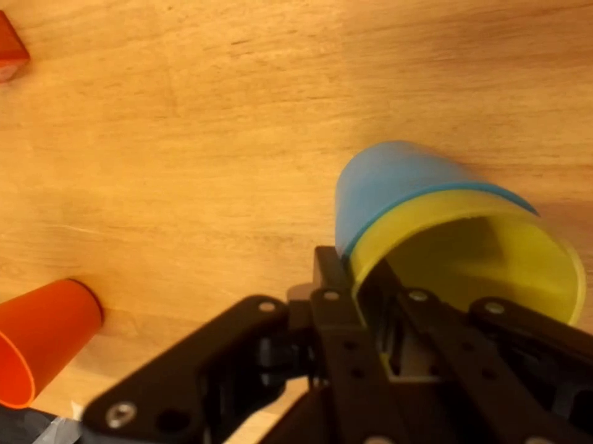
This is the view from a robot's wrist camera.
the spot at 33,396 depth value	308 mm
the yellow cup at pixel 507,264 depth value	174 mm
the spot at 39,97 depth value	314 mm
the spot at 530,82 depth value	213 mm
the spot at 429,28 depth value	219 mm
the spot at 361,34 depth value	229 mm
